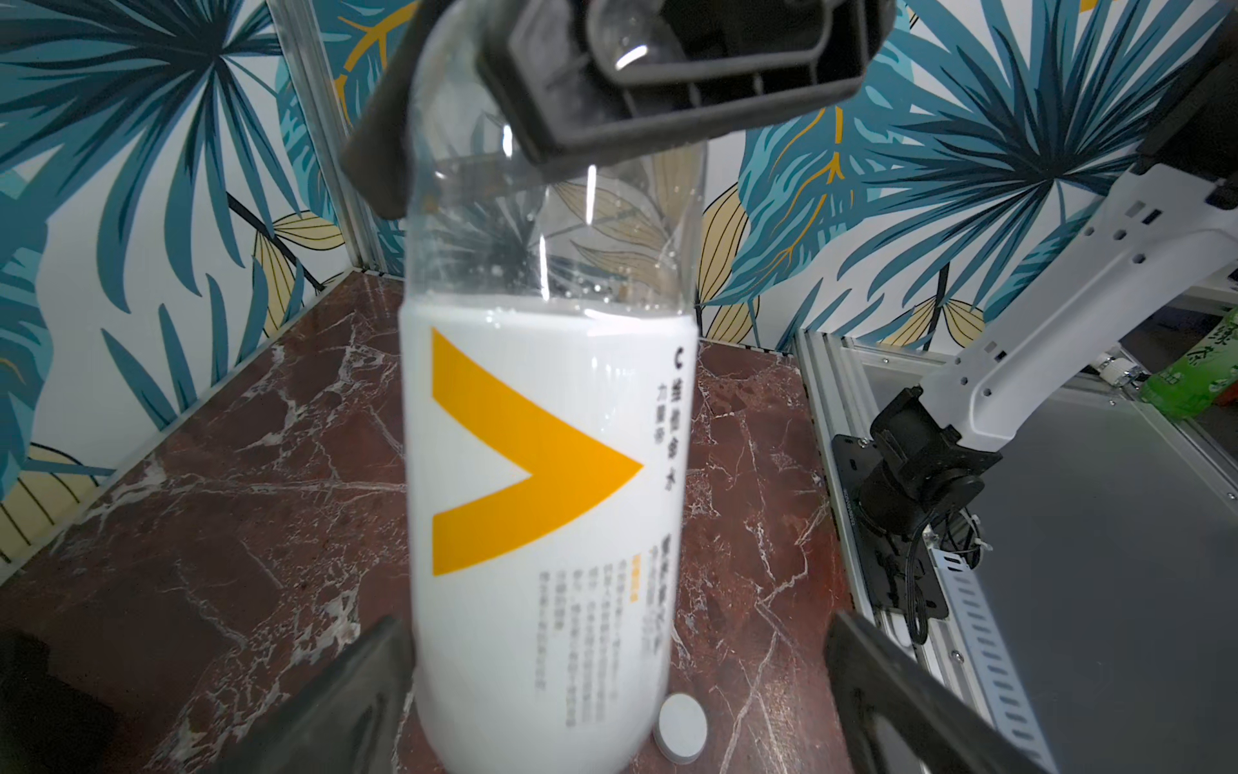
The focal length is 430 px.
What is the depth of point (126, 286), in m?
0.426
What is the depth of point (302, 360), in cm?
54.3
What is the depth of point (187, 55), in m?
0.447
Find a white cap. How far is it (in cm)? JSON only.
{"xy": [681, 729], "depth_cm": 33.0}
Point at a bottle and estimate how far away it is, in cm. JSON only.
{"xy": [548, 320], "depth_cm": 7.2}
